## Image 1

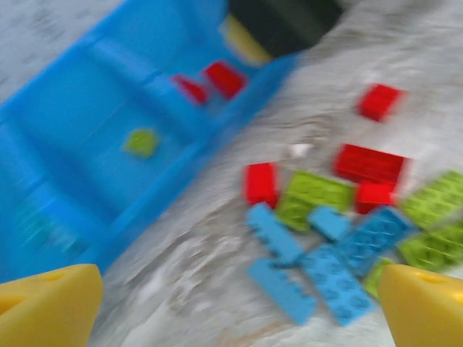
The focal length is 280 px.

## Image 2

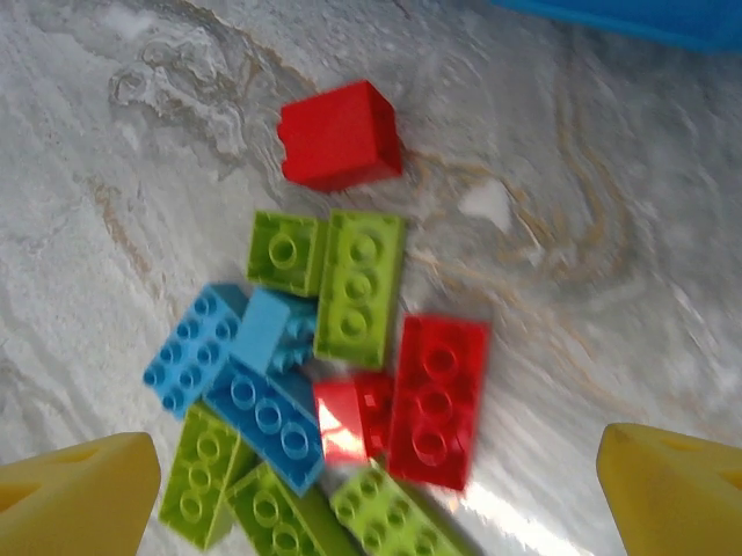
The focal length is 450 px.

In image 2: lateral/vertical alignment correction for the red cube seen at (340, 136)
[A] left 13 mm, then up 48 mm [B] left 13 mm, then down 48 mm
A
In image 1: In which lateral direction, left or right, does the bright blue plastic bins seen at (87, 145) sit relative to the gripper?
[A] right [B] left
B
